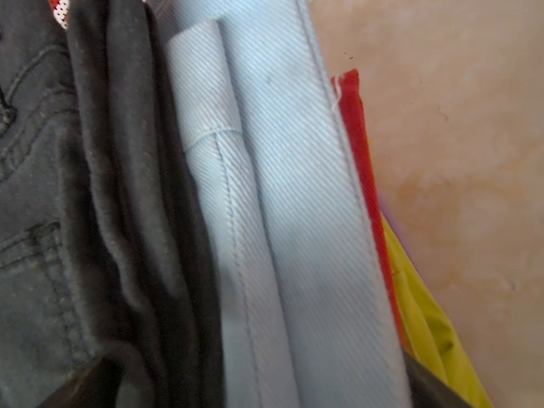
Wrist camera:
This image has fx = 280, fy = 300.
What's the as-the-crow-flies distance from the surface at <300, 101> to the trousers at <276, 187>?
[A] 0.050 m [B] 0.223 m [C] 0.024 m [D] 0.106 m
[C]
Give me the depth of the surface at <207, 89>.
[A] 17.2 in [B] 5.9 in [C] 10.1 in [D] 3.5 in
[D]
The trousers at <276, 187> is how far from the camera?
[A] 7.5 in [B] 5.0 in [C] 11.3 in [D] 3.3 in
[D]
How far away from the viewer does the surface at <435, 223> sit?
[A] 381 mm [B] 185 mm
[B]
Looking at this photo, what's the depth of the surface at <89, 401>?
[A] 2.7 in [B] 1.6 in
[A]
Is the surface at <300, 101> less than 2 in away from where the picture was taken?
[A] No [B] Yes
[A]
